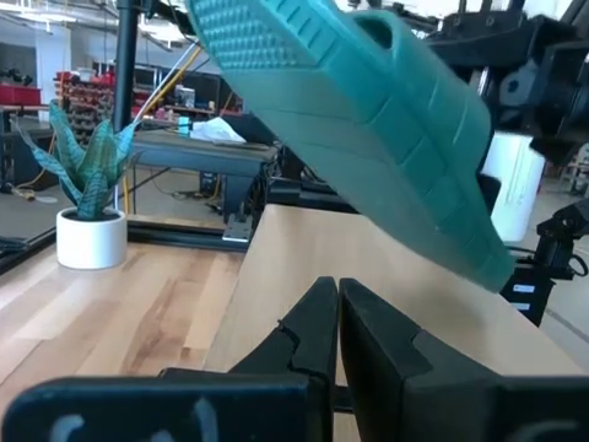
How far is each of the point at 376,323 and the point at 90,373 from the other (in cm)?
32.0

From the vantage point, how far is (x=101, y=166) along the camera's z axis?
546 mm

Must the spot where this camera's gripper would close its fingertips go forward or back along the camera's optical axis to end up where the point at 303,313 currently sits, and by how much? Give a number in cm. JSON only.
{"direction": "back", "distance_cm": 2.9}

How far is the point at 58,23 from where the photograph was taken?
340.1cm

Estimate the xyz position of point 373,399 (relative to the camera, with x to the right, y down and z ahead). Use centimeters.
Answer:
(1.4, 3.2, 7.1)

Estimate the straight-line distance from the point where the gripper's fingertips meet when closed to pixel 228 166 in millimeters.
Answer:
696

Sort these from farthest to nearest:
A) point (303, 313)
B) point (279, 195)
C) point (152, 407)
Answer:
point (279, 195) > point (303, 313) > point (152, 407)

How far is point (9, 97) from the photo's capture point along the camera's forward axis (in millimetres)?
3301

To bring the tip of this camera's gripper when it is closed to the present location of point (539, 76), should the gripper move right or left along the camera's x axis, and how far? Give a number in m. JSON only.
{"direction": "right", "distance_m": 0.124}

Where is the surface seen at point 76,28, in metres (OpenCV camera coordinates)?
(-1.871, -1.651, 3.433)

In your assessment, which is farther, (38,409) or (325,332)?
(325,332)

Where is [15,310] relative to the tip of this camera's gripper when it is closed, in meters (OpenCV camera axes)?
(-0.283, 0.066, 0.277)

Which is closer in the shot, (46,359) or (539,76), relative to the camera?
(539,76)

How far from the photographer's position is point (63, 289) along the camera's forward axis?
0.430m

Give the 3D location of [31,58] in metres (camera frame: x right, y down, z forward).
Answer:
(-2.265, -1.400, 3.441)

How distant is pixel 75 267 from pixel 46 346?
0.163 meters

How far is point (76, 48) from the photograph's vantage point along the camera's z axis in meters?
3.476

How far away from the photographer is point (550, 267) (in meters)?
0.769

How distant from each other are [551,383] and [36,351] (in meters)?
0.399

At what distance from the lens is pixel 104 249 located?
515 millimetres

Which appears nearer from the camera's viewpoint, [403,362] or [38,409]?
[38,409]

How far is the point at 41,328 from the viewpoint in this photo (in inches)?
14.36

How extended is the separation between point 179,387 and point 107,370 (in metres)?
0.344

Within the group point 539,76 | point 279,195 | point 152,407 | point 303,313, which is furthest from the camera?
point 279,195

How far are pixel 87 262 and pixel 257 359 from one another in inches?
19.75

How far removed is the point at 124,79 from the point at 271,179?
1.162ft

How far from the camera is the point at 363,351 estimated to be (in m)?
0.076
